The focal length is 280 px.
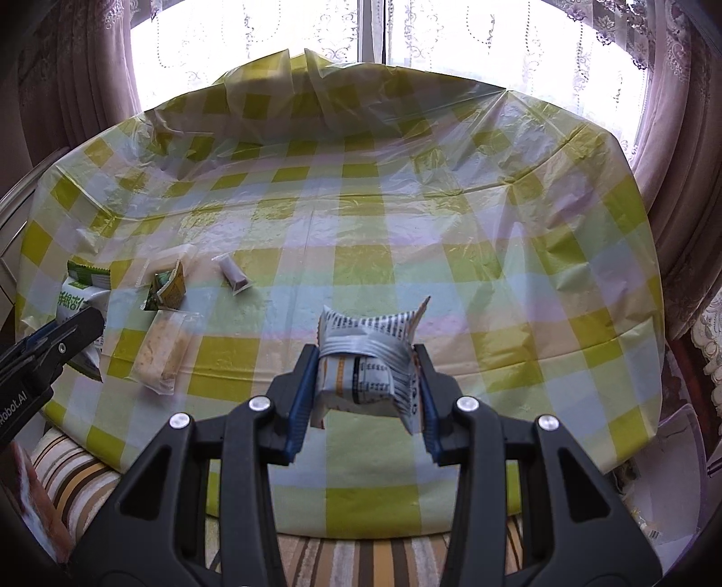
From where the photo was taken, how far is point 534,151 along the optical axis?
1.023 feet

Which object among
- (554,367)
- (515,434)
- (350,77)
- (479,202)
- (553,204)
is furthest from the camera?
(350,77)

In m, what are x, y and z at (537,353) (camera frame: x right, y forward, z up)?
(0.142, 0.192, -0.060)

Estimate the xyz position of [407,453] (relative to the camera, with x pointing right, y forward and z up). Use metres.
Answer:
(0.027, 0.150, -0.108)

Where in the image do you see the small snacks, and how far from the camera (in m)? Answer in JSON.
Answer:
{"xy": [167, 288], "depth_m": 0.202}

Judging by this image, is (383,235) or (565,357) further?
(383,235)

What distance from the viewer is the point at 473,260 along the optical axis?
0.881ft

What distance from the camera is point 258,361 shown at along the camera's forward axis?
0.194 meters

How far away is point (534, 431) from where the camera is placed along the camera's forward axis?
6.4cm

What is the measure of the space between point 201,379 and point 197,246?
0.582ft

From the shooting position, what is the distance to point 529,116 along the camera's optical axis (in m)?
0.332

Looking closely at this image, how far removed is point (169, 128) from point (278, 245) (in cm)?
45.9

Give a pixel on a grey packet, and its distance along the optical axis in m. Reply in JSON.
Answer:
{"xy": [361, 375], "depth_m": 0.096}

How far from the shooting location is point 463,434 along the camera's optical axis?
0.070m

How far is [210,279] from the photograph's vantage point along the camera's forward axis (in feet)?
0.826

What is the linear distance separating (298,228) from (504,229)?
23.9cm

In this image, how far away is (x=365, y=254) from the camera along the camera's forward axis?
27.6 centimetres

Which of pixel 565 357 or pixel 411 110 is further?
pixel 411 110

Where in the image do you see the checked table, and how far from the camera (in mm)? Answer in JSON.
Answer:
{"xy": [451, 216], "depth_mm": 321}
